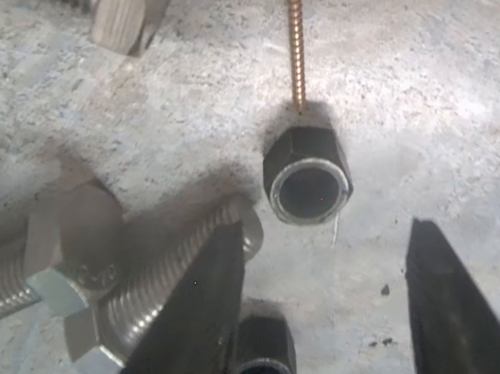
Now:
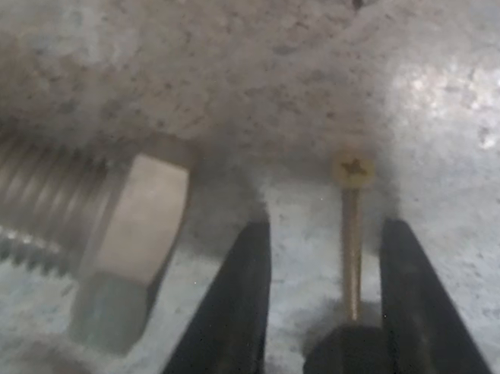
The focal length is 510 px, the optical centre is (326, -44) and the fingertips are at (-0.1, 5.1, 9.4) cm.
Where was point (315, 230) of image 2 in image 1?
[268, 31]
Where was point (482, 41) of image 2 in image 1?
out of view
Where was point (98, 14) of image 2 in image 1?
out of view
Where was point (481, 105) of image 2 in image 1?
out of view
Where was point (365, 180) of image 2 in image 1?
out of view
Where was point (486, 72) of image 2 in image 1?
out of view
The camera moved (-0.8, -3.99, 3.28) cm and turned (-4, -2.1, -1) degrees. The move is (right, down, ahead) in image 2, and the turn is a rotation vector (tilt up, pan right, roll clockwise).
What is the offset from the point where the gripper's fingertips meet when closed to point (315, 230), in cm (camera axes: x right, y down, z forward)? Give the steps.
In image 1: (268, 31)
Lens distortion: small
With the camera's turn undone = (268, 31) rotated by (4, 2.1, 1) degrees = (286, -6)
Disparity in y = -6 - 230 = -236 px
Pixels from centre = -6 - (-44) = 38 px
Depth = (focal length × move down - pixels from centre × move ahead) / disparity = (510 × (-3.99) - 38 × 3.28) / (-236) = (-2034.9 - 124.64) / (-236) = -2159.54 / (-236) = 9.2 cm
Right of the camera ≈ -0.2 cm
Down from the camera ≈ 4.6 cm
From the fingertips = (right, down, depth) - fingertips = (-0.2, 4.6, 9.2) - (-0.1, 5.1, 9.4) = (-0.1, -0.5, -0.2) cm
If I closed now, would that point be between the fingertips? yes
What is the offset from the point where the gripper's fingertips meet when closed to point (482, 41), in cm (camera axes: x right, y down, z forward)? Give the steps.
In image 1: out of view, so can't triangulate
Depth by eye ≈ 8.3 cm
Right of the camera = (x - centre x) × depth / focal length = (482 - 326) × 8.3 / 510 = 2.5 cm
Down from the camera = (y - centre y) × depth / focal length = (41 - (-44)) × 8.3 / 510 = 1.4 cm
From the fingertips = (right, down, depth) - fingertips = (2.5, 1.4, 8.3) - (-0.1, 5.1, 9.4) = (2.6, -3.7, -1.1) cm
If I closed now, would that point be between the fingertips? no
